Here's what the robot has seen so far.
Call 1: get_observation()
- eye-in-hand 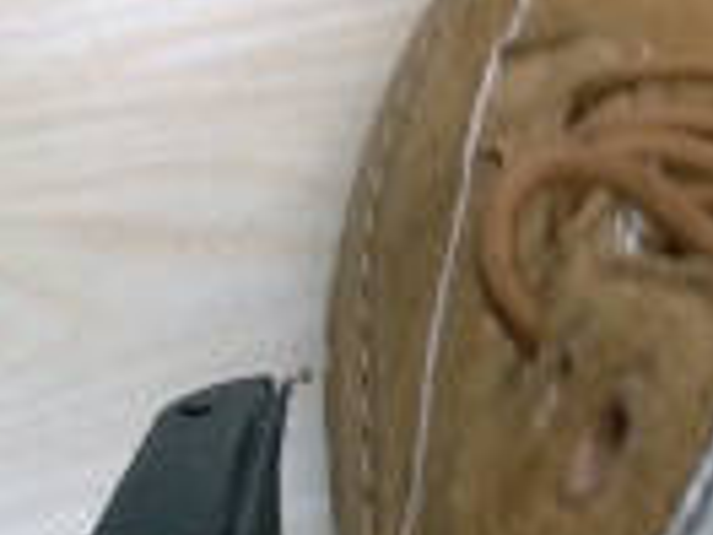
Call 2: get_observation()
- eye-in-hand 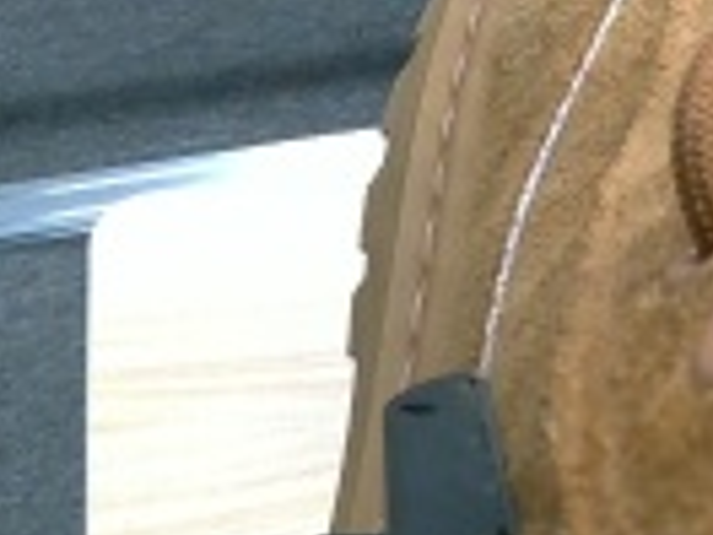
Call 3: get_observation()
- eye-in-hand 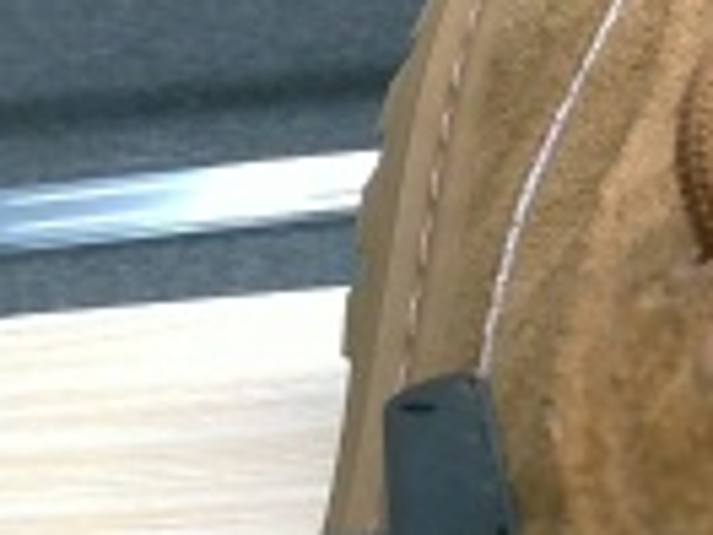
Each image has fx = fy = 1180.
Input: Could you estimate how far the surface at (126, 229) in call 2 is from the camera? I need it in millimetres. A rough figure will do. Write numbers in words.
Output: four hundred eighty-one millimetres
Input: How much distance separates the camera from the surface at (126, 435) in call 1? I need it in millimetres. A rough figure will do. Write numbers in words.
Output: two hundred nineteen millimetres
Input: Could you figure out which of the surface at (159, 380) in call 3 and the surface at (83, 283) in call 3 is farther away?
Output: the surface at (83, 283) in call 3
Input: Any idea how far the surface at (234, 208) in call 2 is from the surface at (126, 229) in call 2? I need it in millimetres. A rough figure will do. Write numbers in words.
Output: forty-four millimetres
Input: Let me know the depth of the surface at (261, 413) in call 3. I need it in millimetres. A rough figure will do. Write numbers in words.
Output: four hundred thirty-eight millimetres
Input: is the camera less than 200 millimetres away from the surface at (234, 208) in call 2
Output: no
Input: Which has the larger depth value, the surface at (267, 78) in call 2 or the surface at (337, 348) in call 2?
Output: the surface at (267, 78) in call 2
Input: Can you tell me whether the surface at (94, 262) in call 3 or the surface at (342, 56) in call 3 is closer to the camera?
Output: the surface at (94, 262) in call 3
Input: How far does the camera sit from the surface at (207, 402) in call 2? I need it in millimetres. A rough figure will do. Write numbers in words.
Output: four hundred twenty-four millimetres
